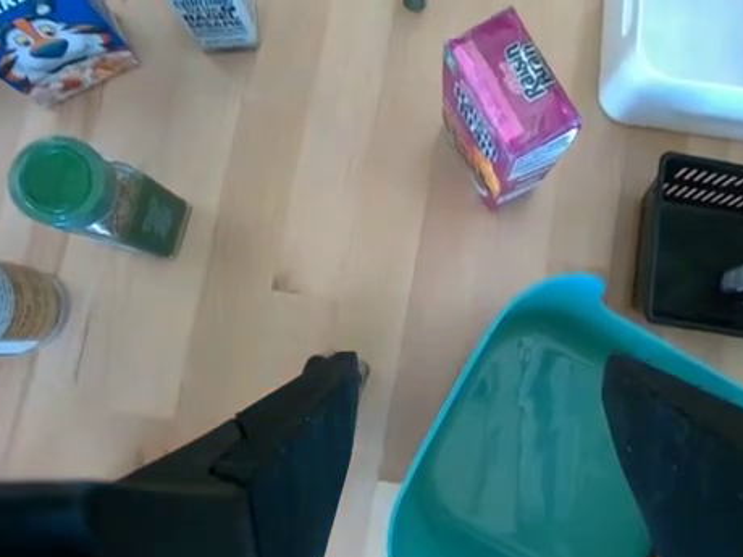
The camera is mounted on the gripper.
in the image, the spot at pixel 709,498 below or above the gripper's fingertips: below
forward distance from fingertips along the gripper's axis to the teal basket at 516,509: 18 cm
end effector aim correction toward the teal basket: right 4 cm and down 21 cm
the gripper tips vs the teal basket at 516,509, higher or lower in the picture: higher
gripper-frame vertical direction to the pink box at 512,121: up
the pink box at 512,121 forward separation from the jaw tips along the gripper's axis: 17 cm
